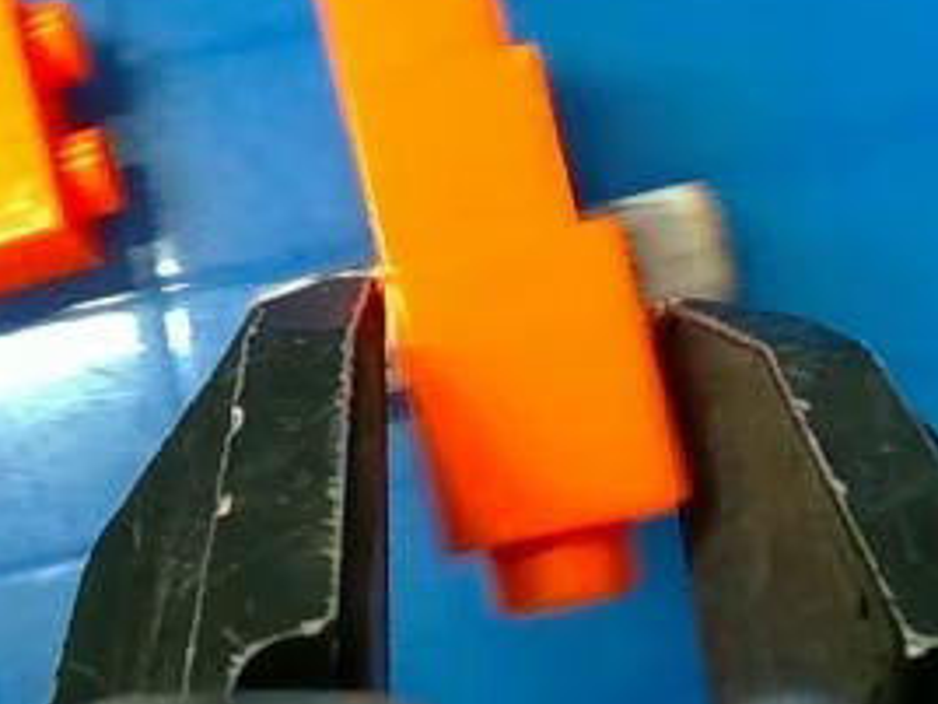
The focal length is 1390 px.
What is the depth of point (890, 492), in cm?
7.6
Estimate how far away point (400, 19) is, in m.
0.123
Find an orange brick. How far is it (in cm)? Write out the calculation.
Position in the image: (491, 292)
Opposite edges: (385, 292), (627, 238)
Span in the image = √((627 − 385)² + (292 − 238)²) = 248 px
Actual span ≈ 1.9 cm
Depth = focal length × actual span ÷ span in the image = 1390 × 1.9 ÷ 248 = 10.6 cm
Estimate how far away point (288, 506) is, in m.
0.074
